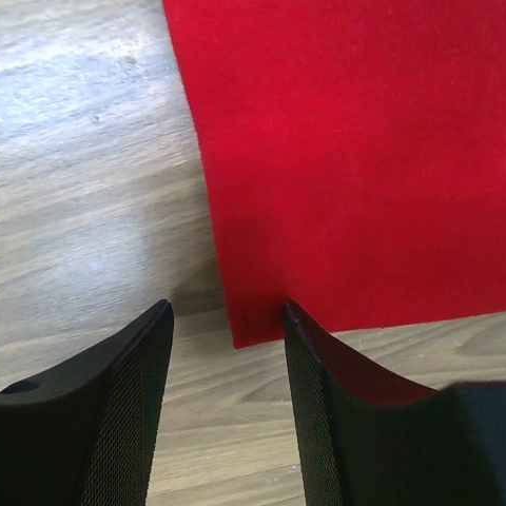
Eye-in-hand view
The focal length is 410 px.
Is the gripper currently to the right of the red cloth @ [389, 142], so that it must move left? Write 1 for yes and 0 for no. 0
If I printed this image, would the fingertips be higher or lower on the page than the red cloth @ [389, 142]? lower
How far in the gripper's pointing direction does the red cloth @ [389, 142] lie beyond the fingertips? 1.0 in
